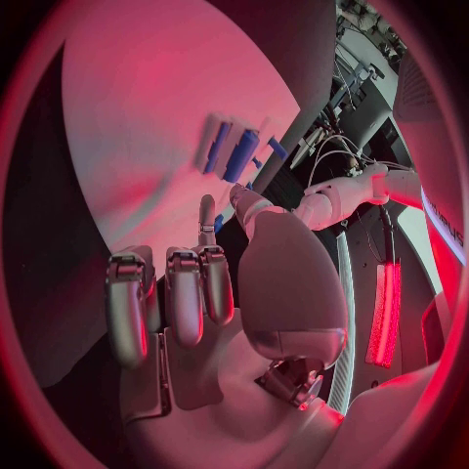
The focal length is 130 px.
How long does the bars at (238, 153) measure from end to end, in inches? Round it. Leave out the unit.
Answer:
2
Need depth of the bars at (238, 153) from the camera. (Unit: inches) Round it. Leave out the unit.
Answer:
6
